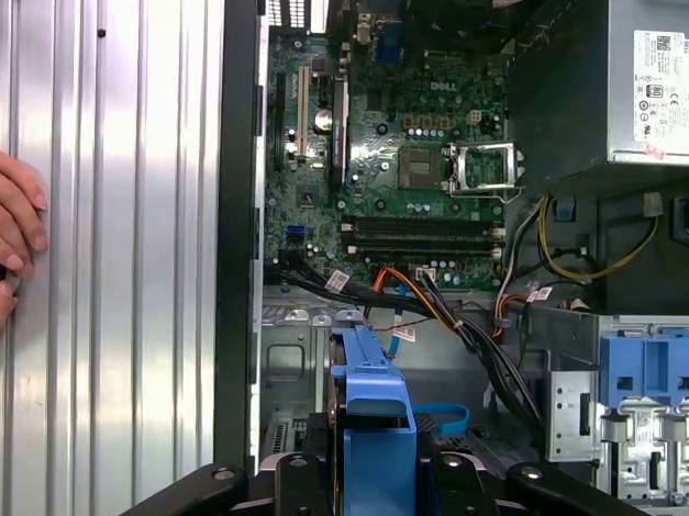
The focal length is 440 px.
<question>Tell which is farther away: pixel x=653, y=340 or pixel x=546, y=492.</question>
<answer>pixel x=653, y=340</answer>
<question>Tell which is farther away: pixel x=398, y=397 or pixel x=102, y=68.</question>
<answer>pixel x=102, y=68</answer>
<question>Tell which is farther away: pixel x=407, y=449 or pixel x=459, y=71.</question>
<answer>pixel x=459, y=71</answer>
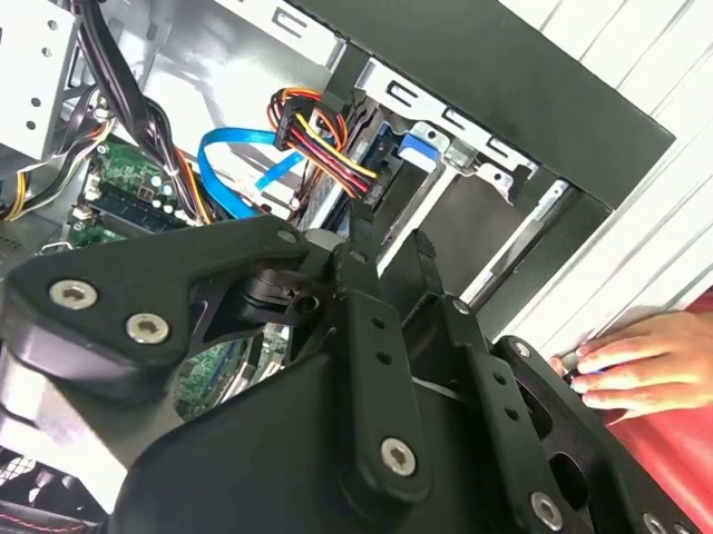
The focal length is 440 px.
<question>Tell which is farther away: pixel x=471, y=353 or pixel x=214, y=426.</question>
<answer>pixel x=471, y=353</answer>
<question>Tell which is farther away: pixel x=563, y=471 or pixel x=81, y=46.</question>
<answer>pixel x=81, y=46</answer>
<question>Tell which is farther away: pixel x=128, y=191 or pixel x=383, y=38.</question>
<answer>pixel x=128, y=191</answer>
